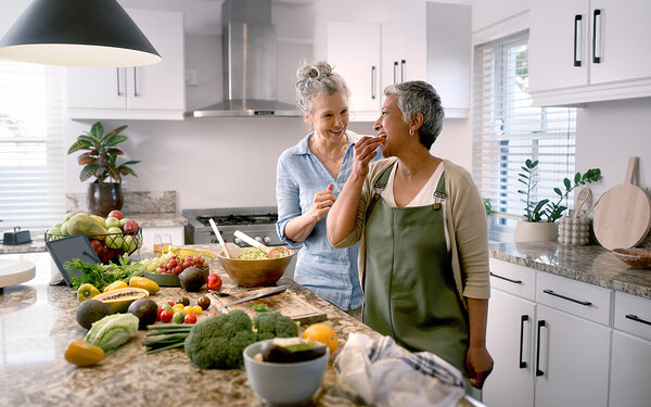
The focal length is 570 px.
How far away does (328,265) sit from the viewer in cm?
214

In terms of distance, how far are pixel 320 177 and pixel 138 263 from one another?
753 mm

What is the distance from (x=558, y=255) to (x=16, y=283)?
230cm

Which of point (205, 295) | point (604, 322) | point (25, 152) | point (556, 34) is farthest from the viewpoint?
point (25, 152)

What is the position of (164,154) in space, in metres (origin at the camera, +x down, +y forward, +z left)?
(-0.41, 4.76, 1.35)

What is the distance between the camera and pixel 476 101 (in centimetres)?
393

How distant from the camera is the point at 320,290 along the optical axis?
2.13 m

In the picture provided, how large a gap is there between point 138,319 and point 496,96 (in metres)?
3.03

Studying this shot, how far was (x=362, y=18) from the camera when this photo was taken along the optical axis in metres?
4.76

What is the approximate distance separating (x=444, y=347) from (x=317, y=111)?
0.99 m

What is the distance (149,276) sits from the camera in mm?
1958

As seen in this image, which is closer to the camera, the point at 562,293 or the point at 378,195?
the point at 378,195

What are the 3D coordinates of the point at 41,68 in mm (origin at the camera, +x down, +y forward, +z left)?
(-1046, 4414, 2205)

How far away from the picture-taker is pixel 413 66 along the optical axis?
3.85m

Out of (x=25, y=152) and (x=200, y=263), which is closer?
(x=200, y=263)

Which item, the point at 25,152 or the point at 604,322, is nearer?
the point at 604,322

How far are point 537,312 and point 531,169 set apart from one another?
47.9 inches

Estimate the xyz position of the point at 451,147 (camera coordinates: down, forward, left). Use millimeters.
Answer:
(-409, 4117, -916)

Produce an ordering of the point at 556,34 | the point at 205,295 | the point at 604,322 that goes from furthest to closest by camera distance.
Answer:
the point at 556,34 → the point at 604,322 → the point at 205,295

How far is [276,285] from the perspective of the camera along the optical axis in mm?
1961

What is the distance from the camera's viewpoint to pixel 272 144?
16.6 feet

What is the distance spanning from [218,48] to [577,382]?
3.76 meters

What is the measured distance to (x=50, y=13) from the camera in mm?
1895
